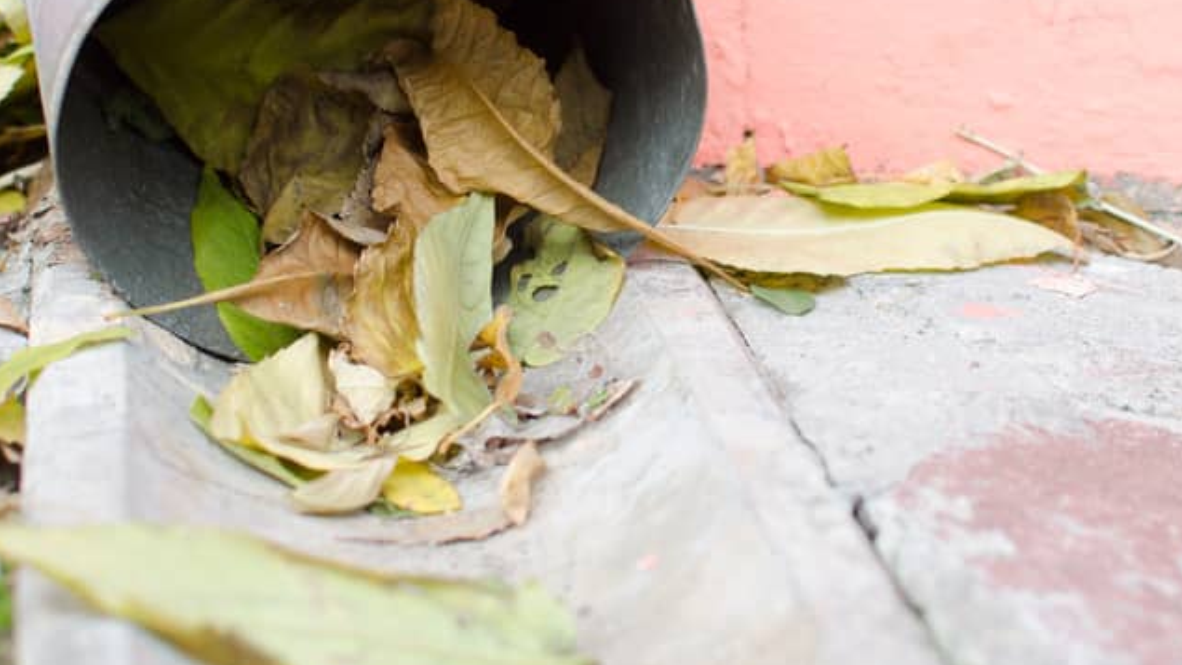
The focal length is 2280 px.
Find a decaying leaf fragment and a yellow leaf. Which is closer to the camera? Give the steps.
Decaying leaf fragment: pixel (311, 611), depth ≈ 30.5 cm
Yellow leaf: pixel (849, 237), depth ≈ 44.1 cm
Comparison: 30.5 < 44.1
Closer to the camera: decaying leaf fragment
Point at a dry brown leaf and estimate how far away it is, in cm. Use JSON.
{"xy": [501, 122], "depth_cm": 42.7}
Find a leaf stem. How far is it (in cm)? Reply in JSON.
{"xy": [1097, 200], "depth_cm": 46.8}
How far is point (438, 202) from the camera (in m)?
0.423
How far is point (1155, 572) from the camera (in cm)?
32.8
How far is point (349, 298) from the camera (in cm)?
40.7
